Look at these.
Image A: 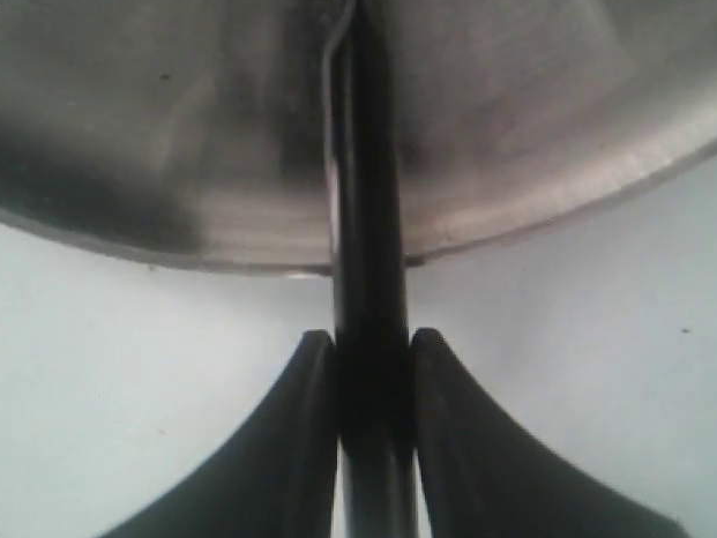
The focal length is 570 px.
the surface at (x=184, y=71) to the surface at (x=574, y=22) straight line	78 mm
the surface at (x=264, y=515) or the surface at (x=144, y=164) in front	the surface at (x=264, y=515)
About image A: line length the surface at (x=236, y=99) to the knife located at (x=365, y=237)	40 mm
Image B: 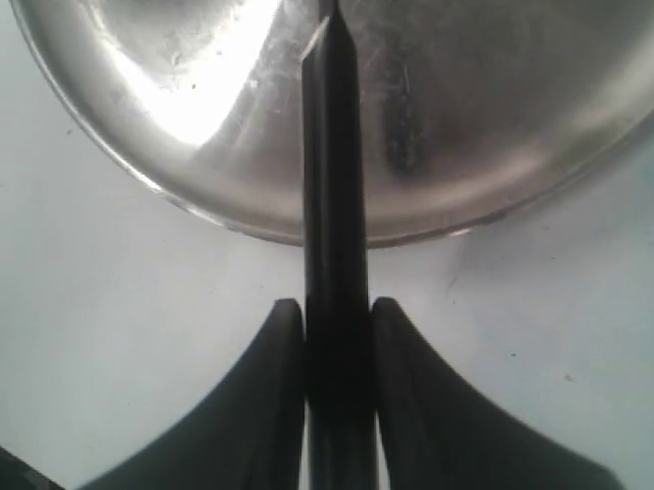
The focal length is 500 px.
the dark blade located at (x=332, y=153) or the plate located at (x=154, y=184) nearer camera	the dark blade
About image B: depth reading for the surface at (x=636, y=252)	169 mm
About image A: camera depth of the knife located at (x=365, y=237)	110 mm
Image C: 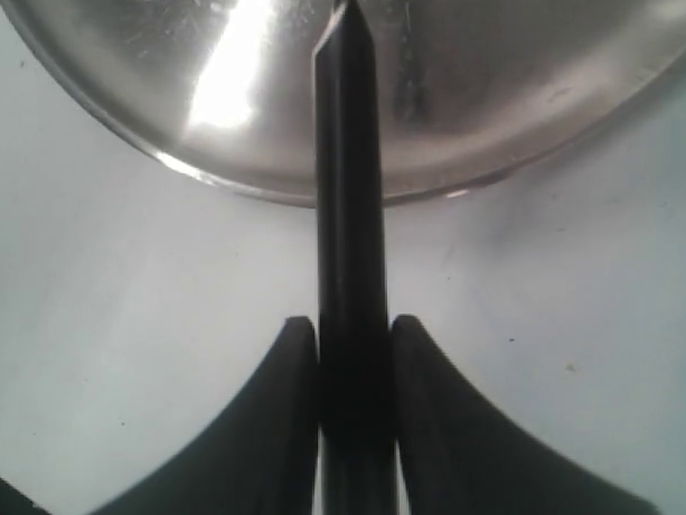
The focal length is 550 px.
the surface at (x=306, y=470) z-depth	69 mm
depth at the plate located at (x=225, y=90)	181 mm
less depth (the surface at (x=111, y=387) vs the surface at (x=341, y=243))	the surface at (x=341, y=243)
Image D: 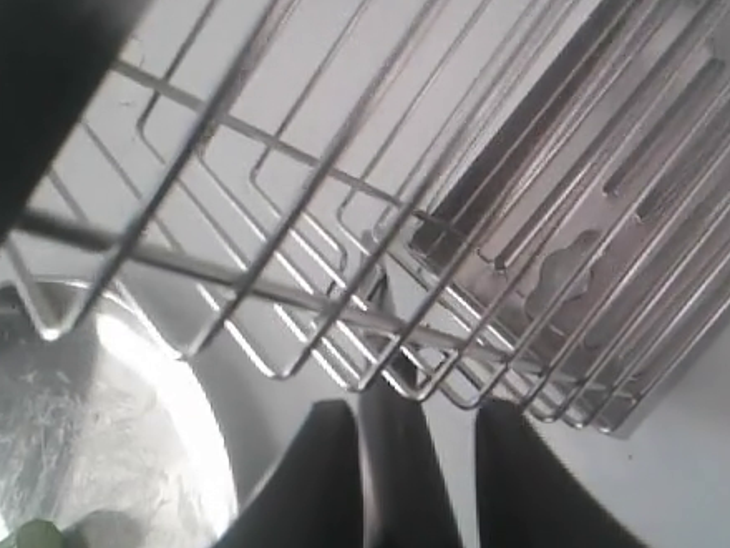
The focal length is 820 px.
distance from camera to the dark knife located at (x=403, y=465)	101 mm
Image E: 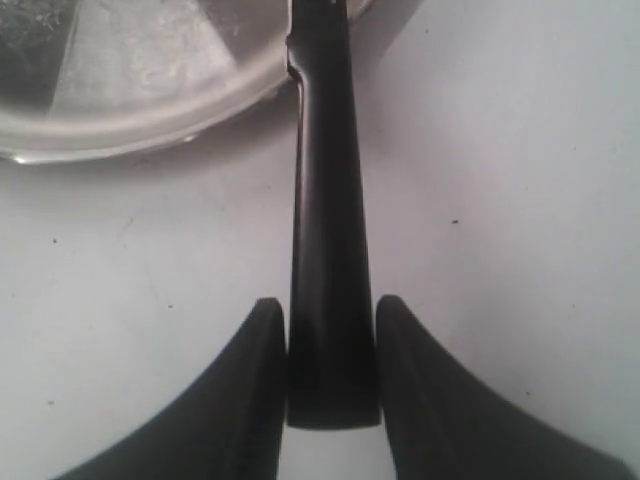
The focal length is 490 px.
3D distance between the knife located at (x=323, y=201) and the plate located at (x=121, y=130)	104 mm
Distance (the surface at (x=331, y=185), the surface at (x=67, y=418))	125 mm
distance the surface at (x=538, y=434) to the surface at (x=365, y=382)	44 mm
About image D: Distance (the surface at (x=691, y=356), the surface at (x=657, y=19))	116 mm
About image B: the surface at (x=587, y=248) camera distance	172 mm
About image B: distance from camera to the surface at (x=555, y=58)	166 mm
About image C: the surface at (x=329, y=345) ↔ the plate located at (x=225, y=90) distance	111 mm
